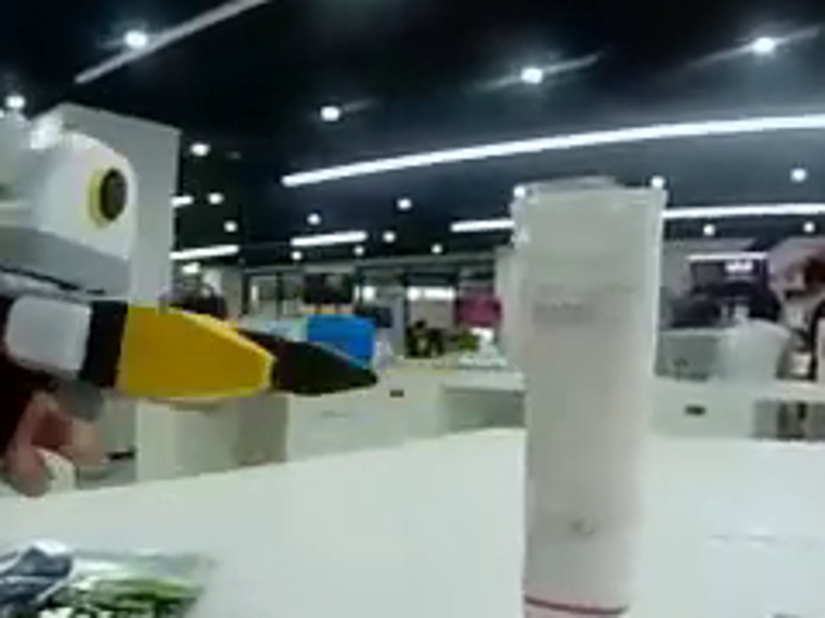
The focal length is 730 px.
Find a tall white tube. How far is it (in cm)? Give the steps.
Location: (591, 233)
Endpoints: (526, 436), (647, 436)
Apparent span = 647 - 526 = 121 px
Real span ≈ 4.5 cm
Depth = focal length · real span / apparent span = 730 · 4.5 / 121 = 27.1 cm
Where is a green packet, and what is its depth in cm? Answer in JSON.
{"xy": [84, 602], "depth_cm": 32.3}
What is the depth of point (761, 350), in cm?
344.1
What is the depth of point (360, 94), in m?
4.974
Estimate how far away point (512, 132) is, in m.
4.905
